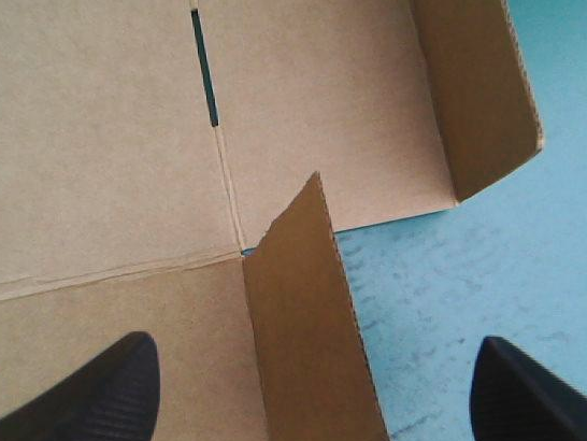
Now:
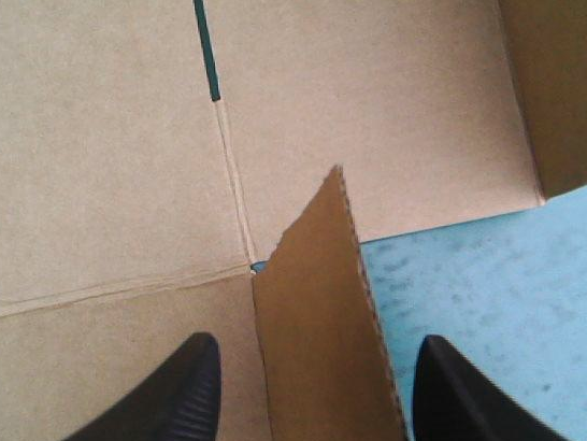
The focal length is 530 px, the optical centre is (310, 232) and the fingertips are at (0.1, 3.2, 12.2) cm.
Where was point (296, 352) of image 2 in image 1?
[280, 315]
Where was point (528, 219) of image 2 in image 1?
[447, 217]
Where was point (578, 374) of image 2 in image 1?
[484, 330]
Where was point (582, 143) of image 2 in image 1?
[478, 160]
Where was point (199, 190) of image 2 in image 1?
[201, 194]
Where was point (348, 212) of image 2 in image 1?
[326, 209]
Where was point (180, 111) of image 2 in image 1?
[186, 133]
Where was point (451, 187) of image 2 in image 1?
[392, 193]
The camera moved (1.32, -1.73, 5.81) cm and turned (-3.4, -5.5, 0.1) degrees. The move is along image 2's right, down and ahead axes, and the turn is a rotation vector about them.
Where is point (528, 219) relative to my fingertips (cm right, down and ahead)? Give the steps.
Match in image 1: (447, 217)
Lens distortion: small
Without the rotation = (447, 217) rotated by (3.4, 5.5, -0.1) degrees = (503, 184)
Disparity in y = 184 - 219 = -35 px
Pixels from centre = 184 - 232 = -48 px
Depth = (focal length · move down - pixels from centre · move ahead) / disparity = (530 · (-1.73) - (-48) · 5.81) / (-35) = (-916.9 - (-278.88)) / (-35) = -638.02 / (-35) = 18.2 cm
Right of the camera = (x - centre x) · depth / focal length = (528 - 310) · 18.2 / 530 = 7.5 cm
Down from the camera = (y - centre y) · depth / focal length = (219 - 232) · 18.2 / 530 = -0.4 cm
Offset = (right, down, depth) - fingertips = (7.5, -0.4, 18.2) - (0.1, 3.2, 12.2) = (7.4, -3.6, 6.0) cm
Between the fingers? no
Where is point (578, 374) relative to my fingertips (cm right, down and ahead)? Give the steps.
Match in image 1: (484, 330)
Lens distortion: small
Without the rotation = (484, 330) rotated by (3.4, 5.5, -0.1) degrees = (541, 300)
Disparity in y = 300 - 374 = -74 px
Pixels from centre = 300 - 232 = 68 px
Depth = (focal length · move down - pixels from centre · move ahead) / disparity = (530 · (-1.73) - 68 · 5.81) / (-74) = (-916.9 - 395.08) / (-74) = -1311.98 / (-74) = 17.7 cm
Right of the camera = (x - centre x) · depth / focal length = (578 - 310) · 17.7 / 530 = 9.0 cm
Down from the camera = (y - centre y) · depth / focal length = (374 - 232) · 17.7 / 530 = 4.7 cm
Offset = (right, down, depth) - fingertips = (9.0, 4.7, 17.7) - (0.1, 3.2, 12.2) = (8.9, 1.5, 5.5) cm
Between the fingers? no
